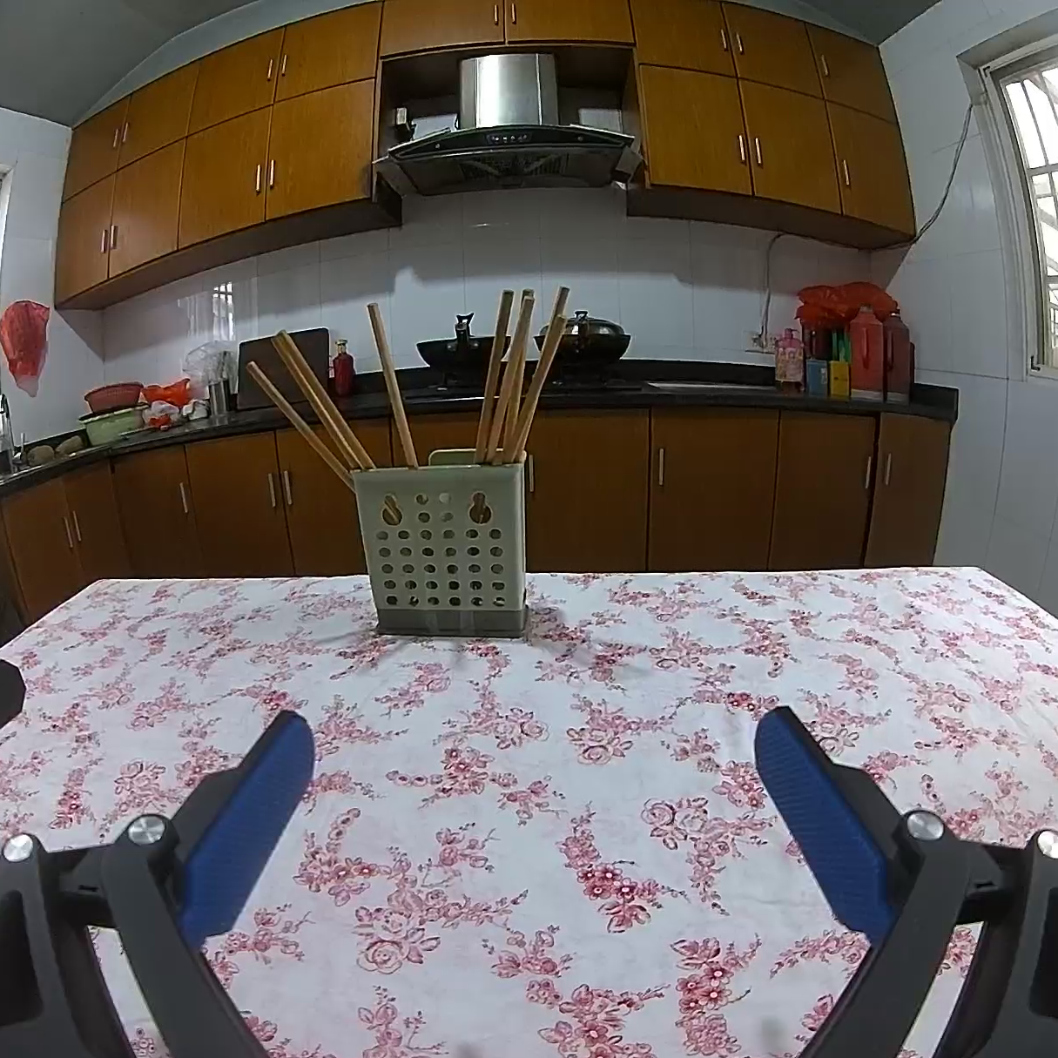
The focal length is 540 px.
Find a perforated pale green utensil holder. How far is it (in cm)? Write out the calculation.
Pixel: (443, 529)
Endpoints: (365, 545), (524, 542)
Size in pixels = √((524 - 365)² + (545 - 542)²) = 159 px
Actual size ≈ 12.8 cm
Depth = focal length × actual size / size in pixels = 540 × 12.8 / 159 = 43.5 cm
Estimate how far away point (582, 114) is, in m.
1.568
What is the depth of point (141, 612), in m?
0.473
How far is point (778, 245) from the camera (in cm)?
174.7
